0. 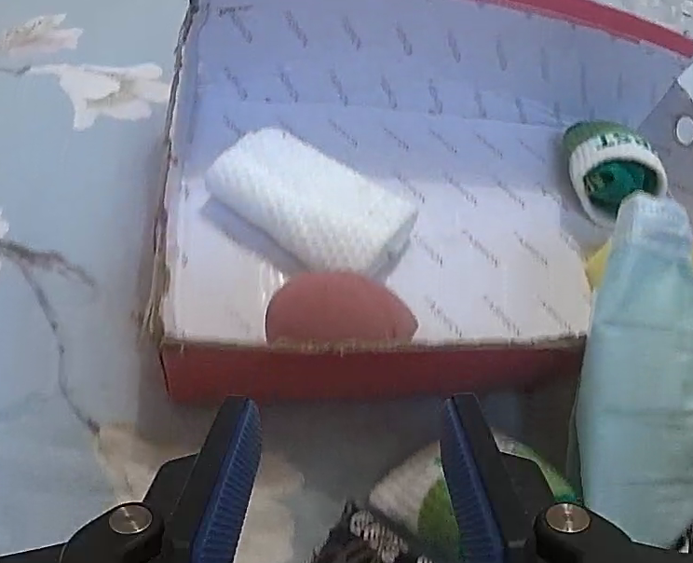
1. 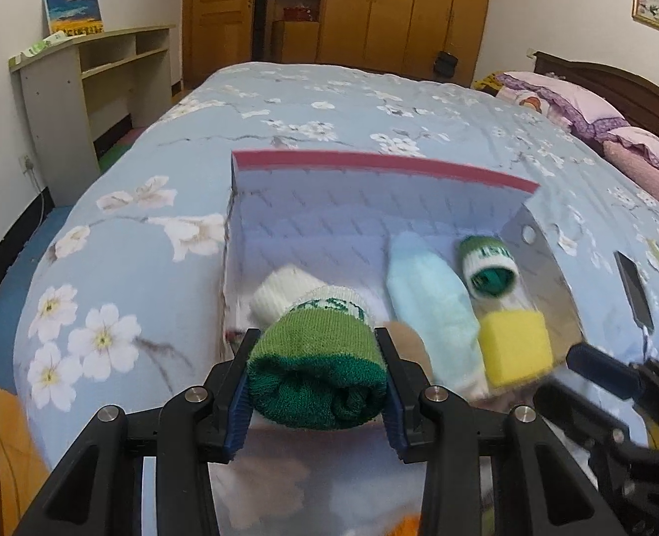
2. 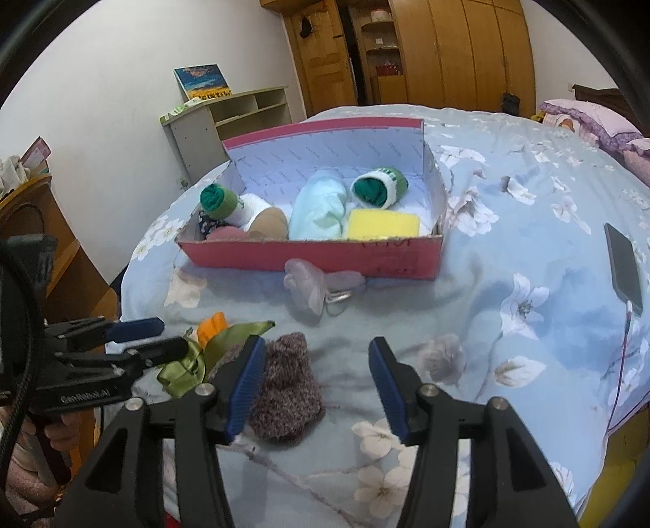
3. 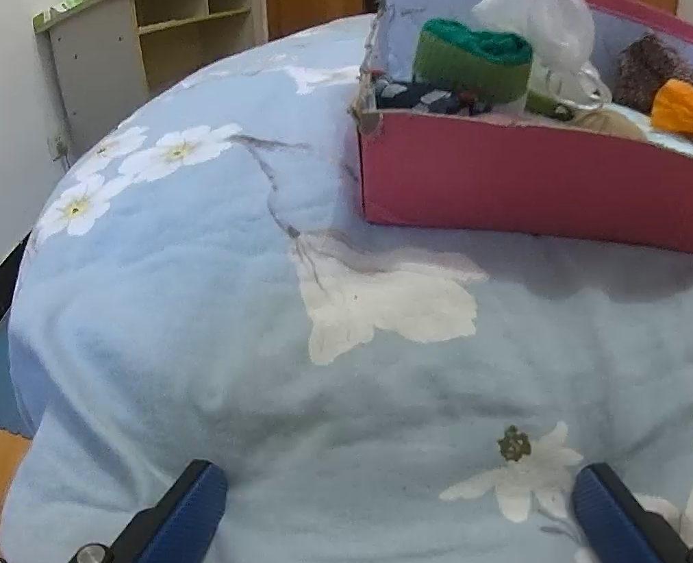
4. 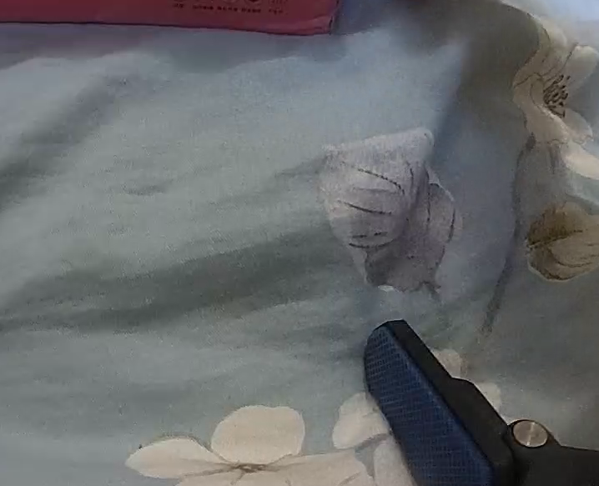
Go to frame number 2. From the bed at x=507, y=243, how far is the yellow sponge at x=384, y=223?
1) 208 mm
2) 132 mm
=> 2) 132 mm
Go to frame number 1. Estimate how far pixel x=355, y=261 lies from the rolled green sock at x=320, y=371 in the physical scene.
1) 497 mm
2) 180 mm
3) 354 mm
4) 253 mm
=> 2) 180 mm
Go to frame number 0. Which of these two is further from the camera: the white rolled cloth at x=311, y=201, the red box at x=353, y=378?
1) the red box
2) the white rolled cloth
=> 2) the white rolled cloth
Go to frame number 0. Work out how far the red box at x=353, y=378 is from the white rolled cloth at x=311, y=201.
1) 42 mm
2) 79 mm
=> 2) 79 mm
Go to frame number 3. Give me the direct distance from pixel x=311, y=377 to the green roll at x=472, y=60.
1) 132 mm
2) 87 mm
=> 1) 132 mm
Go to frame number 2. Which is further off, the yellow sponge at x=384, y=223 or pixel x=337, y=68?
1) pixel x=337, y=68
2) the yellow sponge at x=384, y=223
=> 1) pixel x=337, y=68
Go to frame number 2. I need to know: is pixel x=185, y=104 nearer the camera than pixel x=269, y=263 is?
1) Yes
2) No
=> 2) No
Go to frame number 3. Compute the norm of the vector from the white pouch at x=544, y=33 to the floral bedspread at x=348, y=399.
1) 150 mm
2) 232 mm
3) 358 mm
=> 1) 150 mm
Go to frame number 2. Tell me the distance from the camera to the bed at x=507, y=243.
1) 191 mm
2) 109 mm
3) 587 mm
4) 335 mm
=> 1) 191 mm
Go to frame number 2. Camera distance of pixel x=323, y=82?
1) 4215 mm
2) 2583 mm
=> 2) 2583 mm
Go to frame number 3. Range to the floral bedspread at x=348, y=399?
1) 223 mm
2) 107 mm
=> 2) 107 mm
